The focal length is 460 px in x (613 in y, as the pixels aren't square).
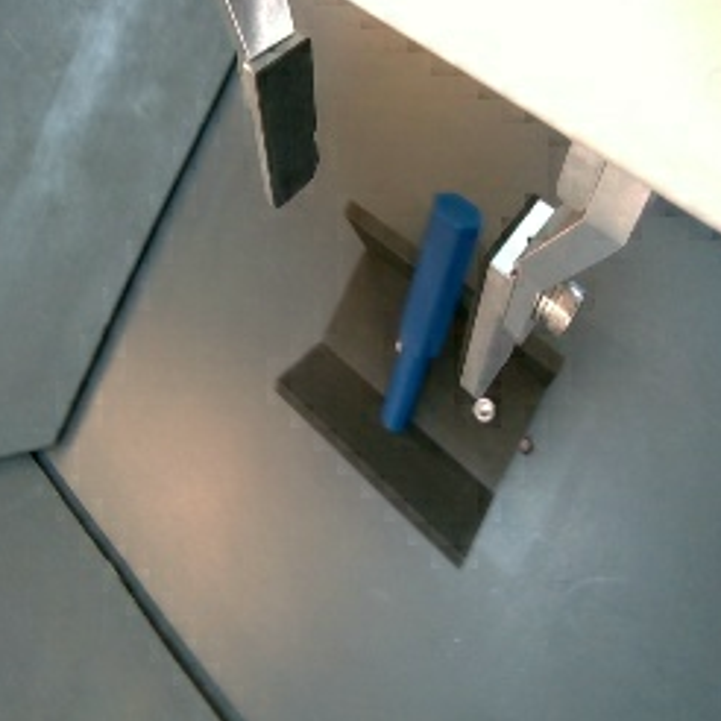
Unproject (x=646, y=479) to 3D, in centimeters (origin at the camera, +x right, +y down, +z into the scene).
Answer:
(14.3, 4.5, 22.9)

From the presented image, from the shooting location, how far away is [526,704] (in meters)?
0.234

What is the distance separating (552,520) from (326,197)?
0.195 meters

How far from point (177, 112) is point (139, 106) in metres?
0.024

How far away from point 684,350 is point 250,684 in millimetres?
279

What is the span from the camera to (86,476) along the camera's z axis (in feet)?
1.071

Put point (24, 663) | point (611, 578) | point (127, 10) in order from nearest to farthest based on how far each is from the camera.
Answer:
point (611, 578) → point (24, 663) → point (127, 10)

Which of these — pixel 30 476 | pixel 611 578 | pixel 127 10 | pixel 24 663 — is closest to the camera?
pixel 611 578

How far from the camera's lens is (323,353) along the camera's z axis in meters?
0.273

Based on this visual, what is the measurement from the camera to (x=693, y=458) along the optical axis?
225 millimetres

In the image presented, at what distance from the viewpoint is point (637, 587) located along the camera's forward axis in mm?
226

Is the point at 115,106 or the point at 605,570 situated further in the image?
the point at 115,106

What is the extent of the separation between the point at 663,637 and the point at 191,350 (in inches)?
11.67

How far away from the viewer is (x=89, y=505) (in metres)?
0.323

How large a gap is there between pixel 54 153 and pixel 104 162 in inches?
1.16

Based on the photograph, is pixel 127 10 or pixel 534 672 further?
pixel 127 10

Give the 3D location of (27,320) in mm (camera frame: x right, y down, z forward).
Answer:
(-229, -20, 308)

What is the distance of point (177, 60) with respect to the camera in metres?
0.308

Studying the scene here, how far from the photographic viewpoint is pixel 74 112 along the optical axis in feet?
0.965

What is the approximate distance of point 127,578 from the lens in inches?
12.13

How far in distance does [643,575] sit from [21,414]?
39.3 centimetres

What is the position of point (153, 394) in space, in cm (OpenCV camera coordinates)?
(-14.5, 1.8, 31.7)
